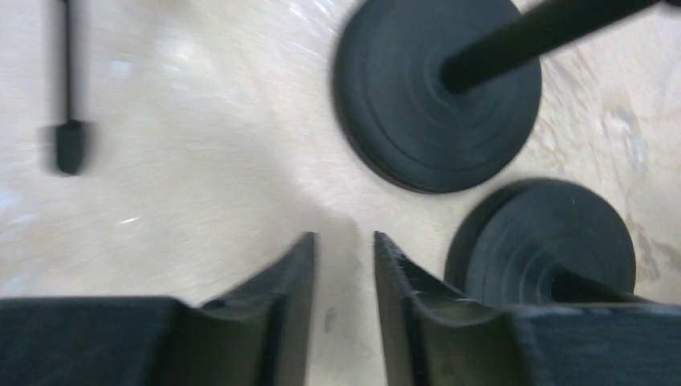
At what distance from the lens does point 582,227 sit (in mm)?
182

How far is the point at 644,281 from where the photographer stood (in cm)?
21.7

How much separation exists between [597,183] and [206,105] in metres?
0.22

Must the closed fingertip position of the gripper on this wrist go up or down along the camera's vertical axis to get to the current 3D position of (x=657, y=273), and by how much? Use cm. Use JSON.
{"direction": "down", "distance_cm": 2.2}

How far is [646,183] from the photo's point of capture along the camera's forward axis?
0.702 ft

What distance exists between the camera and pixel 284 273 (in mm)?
97

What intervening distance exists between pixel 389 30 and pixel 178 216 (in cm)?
12.7

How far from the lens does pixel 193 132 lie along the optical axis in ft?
0.51

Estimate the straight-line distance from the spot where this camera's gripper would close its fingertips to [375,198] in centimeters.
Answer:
4.0

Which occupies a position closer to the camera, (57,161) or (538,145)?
(57,161)

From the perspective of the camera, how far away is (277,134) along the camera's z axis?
162 mm

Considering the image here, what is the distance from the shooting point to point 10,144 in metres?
0.14

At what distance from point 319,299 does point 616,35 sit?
0.750 feet

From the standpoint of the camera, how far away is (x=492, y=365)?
0.04m

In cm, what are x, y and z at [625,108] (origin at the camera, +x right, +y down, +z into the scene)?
(16.9, -5.4, 20.8)

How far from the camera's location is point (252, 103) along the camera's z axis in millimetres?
159

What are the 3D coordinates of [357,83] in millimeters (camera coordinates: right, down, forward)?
(5, -52, 158)

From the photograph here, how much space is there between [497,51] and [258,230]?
0.403ft

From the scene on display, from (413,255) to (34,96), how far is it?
0.18 metres

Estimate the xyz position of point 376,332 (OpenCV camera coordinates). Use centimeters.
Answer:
(1.5, 6.9, 17.8)

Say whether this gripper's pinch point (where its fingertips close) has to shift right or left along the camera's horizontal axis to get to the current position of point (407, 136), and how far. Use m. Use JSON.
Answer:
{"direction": "right", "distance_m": 0.030}

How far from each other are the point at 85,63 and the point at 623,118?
283mm

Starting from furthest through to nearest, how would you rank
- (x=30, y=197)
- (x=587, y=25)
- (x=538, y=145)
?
(x=538, y=145) → (x=30, y=197) → (x=587, y=25)

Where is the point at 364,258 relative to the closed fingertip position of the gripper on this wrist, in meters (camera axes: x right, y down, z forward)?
(0.010, 0.004, 0.027)

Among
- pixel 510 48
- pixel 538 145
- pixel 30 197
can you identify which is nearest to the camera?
pixel 510 48

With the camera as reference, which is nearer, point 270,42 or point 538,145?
point 270,42
